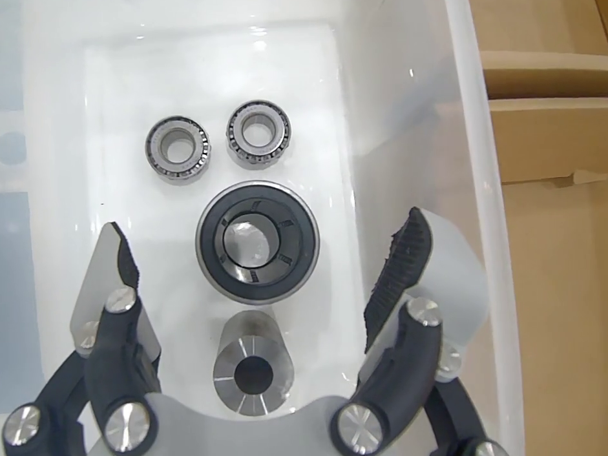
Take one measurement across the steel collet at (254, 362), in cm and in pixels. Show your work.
True size: about 3.6 cm
Opposite edges: (214, 362), (292, 362)
Apparent size = 292 - 214 = 78 px
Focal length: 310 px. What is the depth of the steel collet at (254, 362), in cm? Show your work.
Distance = focal length * true size / apparent size = 310 * 3.6 / 78 = 14.3 cm
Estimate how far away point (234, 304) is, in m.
0.192
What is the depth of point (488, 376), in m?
0.104
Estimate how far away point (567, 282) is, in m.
0.192
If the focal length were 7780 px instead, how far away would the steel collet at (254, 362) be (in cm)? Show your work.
Distance = focal length * true size / apparent size = 7780 * 3.6 / 78 = 359.1 cm
